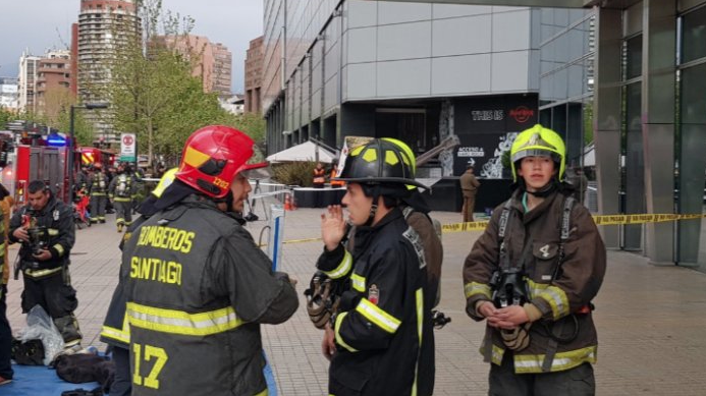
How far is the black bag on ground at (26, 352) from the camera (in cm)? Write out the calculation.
Edge pixels: (11, 353), (45, 353)
True size ≈ 31.7 cm
Size in the image = 45 − 11 = 34 px
Focal length ≈ 800 px
Distance from the camera = focal length × true size ÷ size in the image = 800 × 31.7 ÷ 34 = 745.9 cm
